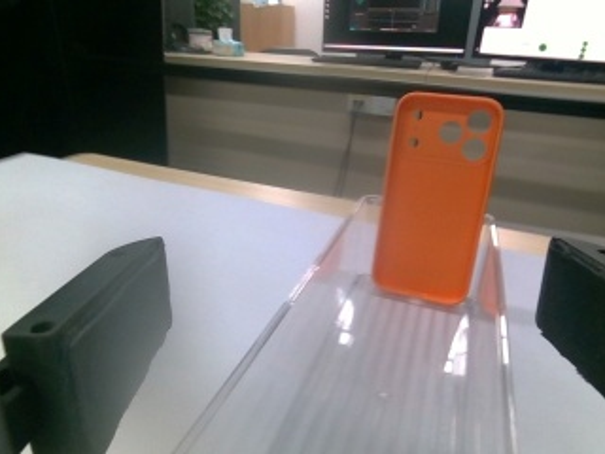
Find the depth of pixel [76, 65]. Report lengths in meters.
Answer:
About 1.37 m.
Along the viewing direction, how far away is pixel [331, 156] in meters?
Answer:
About 1.56 m.
I'd like to know how much farther pixel [84, 108] is than pixel [292, 330] from where the camera is. Report lengths in meters.
Answer:
About 1.23 m.
depth from camera for pixel [224, 354]
Report lengths in meters.
Answer:
About 0.26 m.
Distance from camera to pixel [29, 52]: does it exceed 3 m?
Answer:
No.
Give me the range from the camera to pixel [428, 366]. Report lengths in meters.
Answer:
About 0.26 m.
How far is it from pixel [428, 366] over to pixel [331, 156] in meters?
Answer:
About 1.35 m.
